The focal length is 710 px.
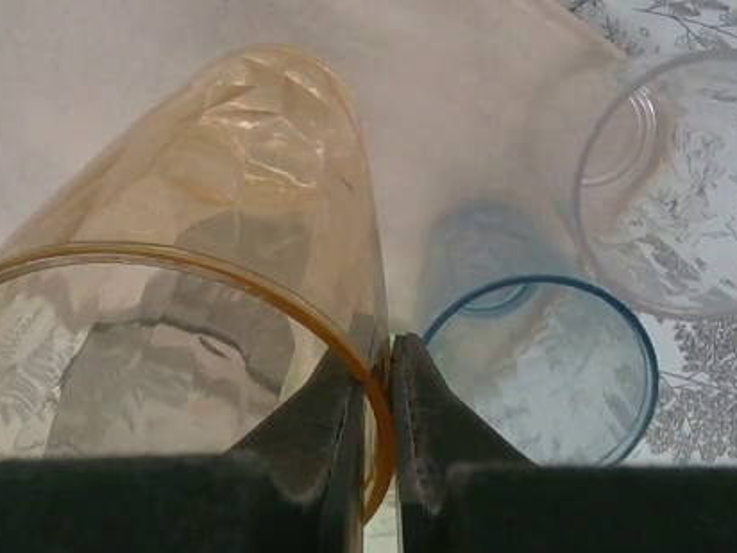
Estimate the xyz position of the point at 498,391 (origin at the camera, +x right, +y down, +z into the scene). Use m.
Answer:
(0.071, 0.062, 0.384)

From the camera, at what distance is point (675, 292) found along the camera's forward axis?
0.233 m

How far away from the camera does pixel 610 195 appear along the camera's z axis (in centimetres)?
34.3

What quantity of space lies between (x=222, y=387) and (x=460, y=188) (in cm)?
21.3

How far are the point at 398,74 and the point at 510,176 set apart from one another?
0.245 ft

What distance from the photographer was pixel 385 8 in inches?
12.71

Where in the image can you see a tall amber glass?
[228, 170]

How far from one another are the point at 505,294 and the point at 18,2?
27.5 cm

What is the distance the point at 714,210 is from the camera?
340mm

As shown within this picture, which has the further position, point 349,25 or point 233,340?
point 349,25

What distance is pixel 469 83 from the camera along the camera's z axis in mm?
333

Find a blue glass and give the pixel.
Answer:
[541,365]

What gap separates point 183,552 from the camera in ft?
0.108

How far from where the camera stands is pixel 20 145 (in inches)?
13.85

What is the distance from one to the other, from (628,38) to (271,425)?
300 millimetres

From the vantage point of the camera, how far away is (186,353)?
0.556ft

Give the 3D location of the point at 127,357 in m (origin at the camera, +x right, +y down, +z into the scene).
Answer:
(-0.055, 0.018, 0.162)

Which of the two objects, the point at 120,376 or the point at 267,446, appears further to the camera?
the point at 120,376

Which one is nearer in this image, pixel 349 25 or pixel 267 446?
pixel 267 446

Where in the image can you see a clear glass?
(705, 179)
